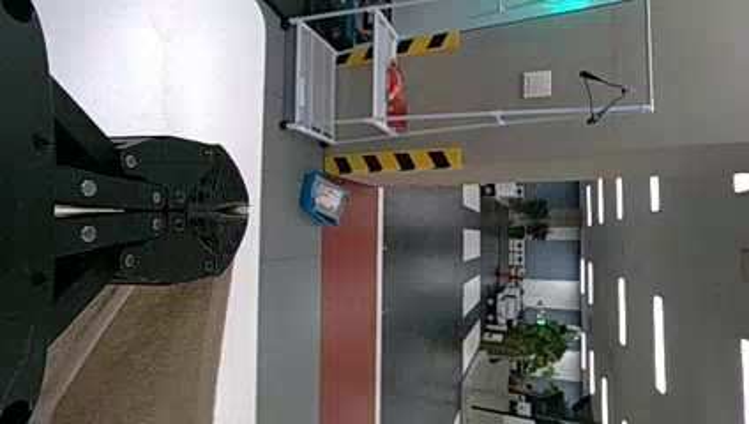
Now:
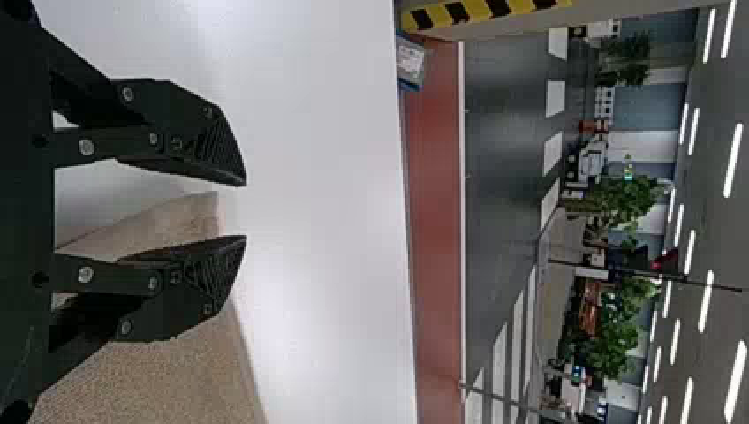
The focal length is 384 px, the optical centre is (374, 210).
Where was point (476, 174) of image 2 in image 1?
[393, 309]
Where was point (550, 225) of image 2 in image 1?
[472, 368]
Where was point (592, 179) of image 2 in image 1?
[510, 322]
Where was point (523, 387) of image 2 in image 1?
out of view
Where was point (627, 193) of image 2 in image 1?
[542, 337]
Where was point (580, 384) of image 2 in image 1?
out of view
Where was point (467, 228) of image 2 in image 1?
[383, 366]
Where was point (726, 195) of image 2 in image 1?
[623, 342]
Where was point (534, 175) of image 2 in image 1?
[454, 316]
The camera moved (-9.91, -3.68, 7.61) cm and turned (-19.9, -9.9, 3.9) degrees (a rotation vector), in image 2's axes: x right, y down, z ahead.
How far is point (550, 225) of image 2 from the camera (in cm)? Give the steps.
Same point in image 1: (472, 368)
Lens distortion: small
With the camera's turn undone = (472, 368) rotated by (19.9, 9.9, -3.9) degrees = (543, 222)
Disparity in x = 543 - 550 = -7 px, too small to triangulate
Depth by eye ~ 685.7 cm
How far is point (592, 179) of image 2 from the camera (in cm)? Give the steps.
Same point in image 1: (510, 322)
Lens distortion: small
With the camera's turn undone = (510, 322) rotated by (19.9, 9.9, -3.9) degrees = (587, 177)
Disparity in x = 587 - 592 = -5 px, too small to triangulate
Depth by eye ~ 843.3 cm
